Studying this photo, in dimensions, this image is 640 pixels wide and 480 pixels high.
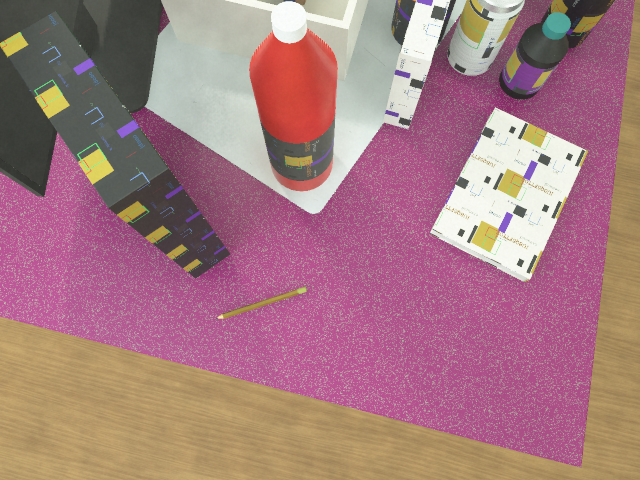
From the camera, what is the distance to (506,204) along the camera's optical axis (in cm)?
71.5

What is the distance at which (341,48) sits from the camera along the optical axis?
2.328 ft

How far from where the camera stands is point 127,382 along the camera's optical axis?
52.86 inches

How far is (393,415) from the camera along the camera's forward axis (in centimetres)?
66.6

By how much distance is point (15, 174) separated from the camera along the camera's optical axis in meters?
0.595

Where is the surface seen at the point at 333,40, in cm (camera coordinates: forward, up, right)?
(69.8, 26.2, 1.8)

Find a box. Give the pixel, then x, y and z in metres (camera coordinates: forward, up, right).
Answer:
(111, 144), at (0.432, 0.078, -0.170)

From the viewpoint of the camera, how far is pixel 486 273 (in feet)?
2.335

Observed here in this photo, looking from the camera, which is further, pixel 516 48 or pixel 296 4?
pixel 516 48

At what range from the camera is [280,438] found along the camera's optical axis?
4.290ft

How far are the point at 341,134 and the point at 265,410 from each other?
0.823m

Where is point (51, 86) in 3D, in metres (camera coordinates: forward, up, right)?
(0.446, 0.129, -0.226)

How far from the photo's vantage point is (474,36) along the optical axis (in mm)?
702

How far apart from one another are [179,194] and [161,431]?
1017mm

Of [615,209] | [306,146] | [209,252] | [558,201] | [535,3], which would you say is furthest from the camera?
[615,209]

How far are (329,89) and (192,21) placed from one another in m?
0.334

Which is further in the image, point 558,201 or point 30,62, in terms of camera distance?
point 558,201

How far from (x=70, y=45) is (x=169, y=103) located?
32.1 cm
